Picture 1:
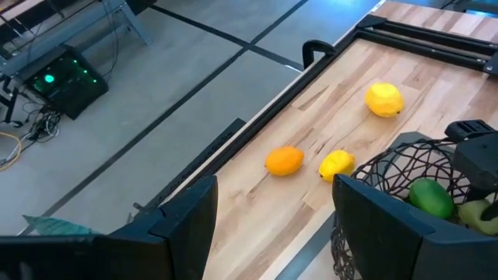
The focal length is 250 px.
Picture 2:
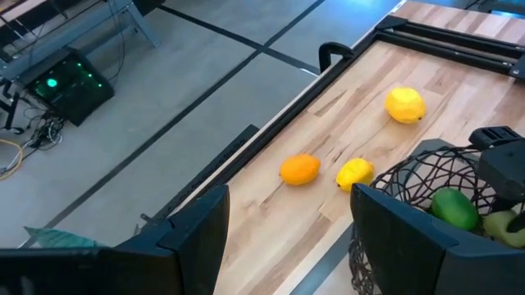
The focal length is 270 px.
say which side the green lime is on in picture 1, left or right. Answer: Right.
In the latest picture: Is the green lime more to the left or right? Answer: Right.
